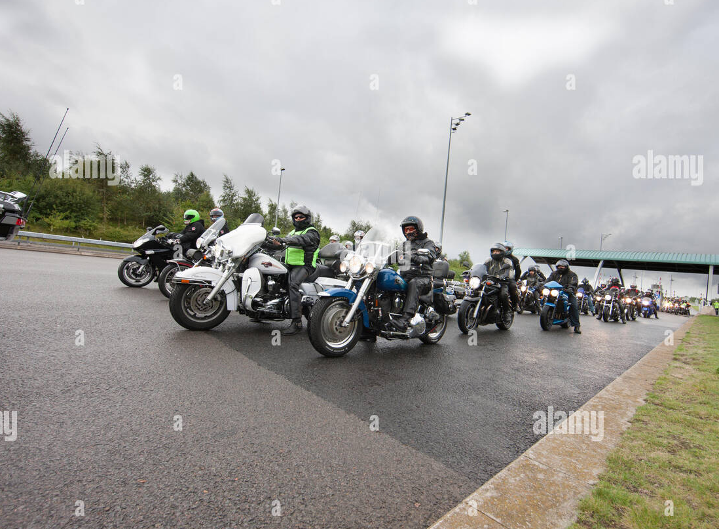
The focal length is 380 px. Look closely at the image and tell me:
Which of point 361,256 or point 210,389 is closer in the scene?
point 210,389

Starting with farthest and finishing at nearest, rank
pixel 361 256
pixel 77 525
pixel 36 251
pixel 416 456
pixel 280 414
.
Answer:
pixel 36 251 → pixel 361 256 → pixel 280 414 → pixel 416 456 → pixel 77 525

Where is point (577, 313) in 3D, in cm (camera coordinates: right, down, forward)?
(586, 131, 1002)

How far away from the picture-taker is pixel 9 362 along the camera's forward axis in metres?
3.62

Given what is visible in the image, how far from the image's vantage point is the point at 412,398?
3654mm

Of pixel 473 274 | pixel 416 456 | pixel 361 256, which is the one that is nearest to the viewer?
pixel 416 456

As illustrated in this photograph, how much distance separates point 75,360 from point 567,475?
14.3 feet

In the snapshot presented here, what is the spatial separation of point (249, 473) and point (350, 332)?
312 centimetres

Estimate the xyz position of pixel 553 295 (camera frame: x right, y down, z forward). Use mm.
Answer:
(5264, 849, 10169)

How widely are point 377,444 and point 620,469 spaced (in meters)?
1.51

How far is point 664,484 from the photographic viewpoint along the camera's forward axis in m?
2.03

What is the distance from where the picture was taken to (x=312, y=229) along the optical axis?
6459 mm

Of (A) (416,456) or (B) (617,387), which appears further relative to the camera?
(B) (617,387)

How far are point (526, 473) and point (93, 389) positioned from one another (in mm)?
3283

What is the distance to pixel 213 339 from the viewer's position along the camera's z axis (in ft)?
17.5

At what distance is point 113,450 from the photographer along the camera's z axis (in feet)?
7.39

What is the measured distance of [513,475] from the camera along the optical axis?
2.18m

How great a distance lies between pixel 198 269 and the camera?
5.72 meters

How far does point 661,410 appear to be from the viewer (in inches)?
132

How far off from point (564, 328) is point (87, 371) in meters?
11.0

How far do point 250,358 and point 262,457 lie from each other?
2352 mm

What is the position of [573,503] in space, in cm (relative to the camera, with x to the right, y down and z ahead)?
(111, 123, 188)

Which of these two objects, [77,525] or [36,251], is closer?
[77,525]
